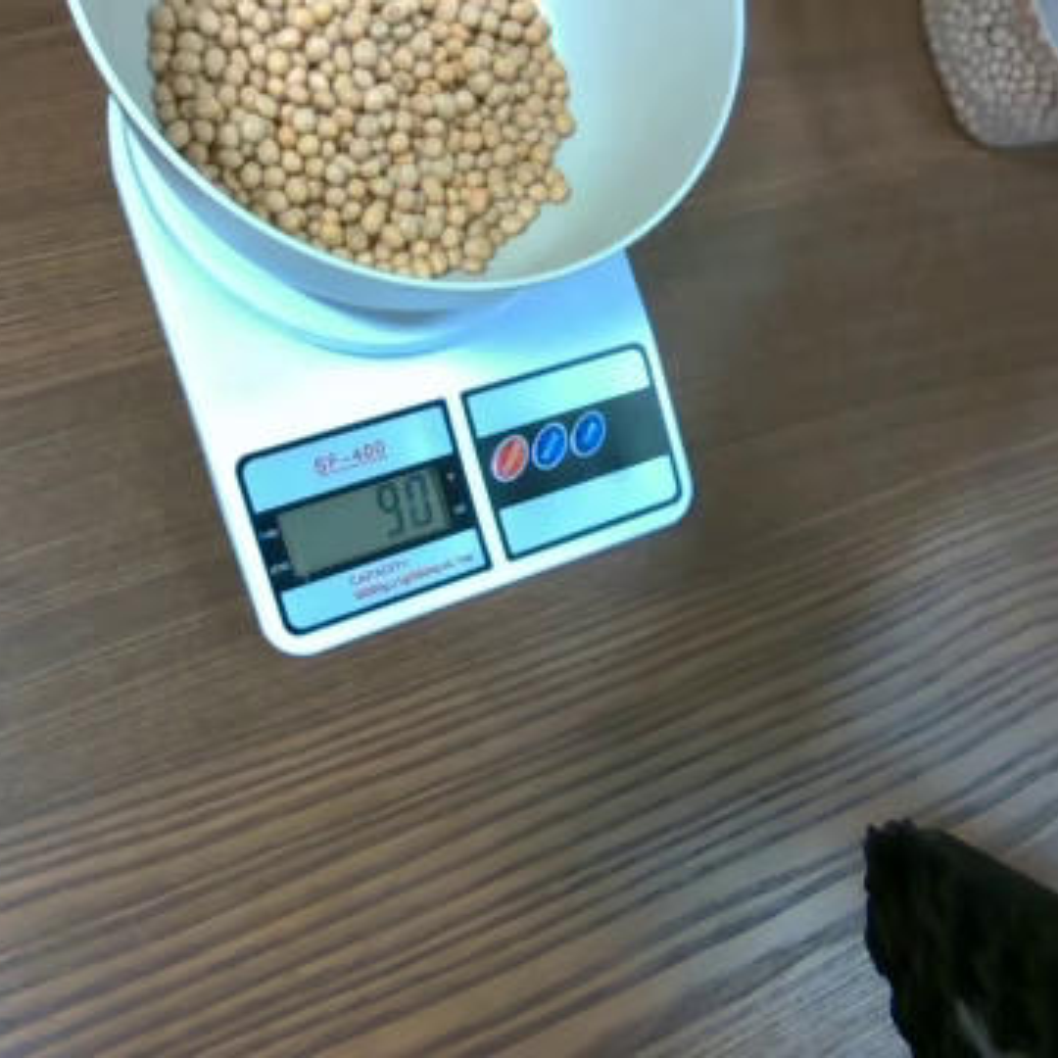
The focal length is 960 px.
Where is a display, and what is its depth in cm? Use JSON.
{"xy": [383, 515], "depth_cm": 29.1}
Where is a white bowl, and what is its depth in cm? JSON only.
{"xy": [653, 54], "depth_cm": 26.7}
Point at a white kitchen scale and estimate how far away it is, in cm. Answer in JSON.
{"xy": [442, 451], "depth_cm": 29.6}
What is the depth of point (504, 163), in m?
0.281
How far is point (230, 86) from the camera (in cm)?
25.6
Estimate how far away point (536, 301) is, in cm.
30.6
